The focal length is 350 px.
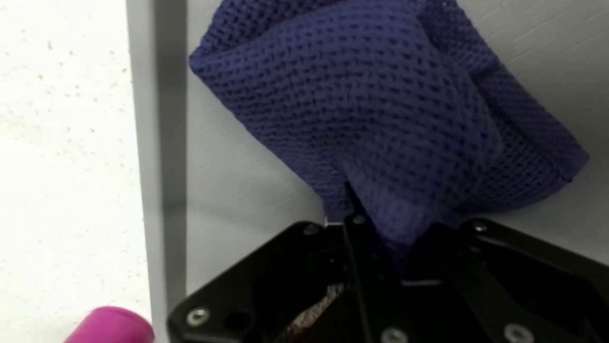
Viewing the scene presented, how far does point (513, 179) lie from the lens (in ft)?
0.49

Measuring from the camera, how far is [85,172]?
0.21 m

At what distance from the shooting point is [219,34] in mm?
130

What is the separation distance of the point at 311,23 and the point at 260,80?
1.02 inches

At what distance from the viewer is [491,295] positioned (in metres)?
0.08

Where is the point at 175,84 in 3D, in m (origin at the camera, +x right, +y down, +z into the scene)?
(-0.064, -0.040, 0.169)

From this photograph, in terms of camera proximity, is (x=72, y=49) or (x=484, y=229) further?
(x=72, y=49)

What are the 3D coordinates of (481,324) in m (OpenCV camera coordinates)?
(0.036, 0.033, 0.072)

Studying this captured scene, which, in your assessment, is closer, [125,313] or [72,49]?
[72,49]

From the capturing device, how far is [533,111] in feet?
0.46

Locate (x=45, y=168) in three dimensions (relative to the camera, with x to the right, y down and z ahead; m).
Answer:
(-0.160, 0.001, 0.213)

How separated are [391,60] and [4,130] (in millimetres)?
222

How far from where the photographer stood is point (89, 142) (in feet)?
0.66

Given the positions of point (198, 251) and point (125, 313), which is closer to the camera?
point (198, 251)

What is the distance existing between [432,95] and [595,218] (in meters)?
0.15

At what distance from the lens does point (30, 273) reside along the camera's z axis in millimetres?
268

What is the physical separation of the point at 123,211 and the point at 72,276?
0.300 ft

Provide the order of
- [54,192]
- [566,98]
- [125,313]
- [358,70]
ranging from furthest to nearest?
[125,313] → [54,192] → [566,98] → [358,70]

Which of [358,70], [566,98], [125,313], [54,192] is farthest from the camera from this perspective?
[125,313]

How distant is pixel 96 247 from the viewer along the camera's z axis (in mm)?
245

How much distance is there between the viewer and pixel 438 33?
0.13m

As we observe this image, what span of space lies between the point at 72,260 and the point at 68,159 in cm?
9.2

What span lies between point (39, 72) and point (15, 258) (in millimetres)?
163
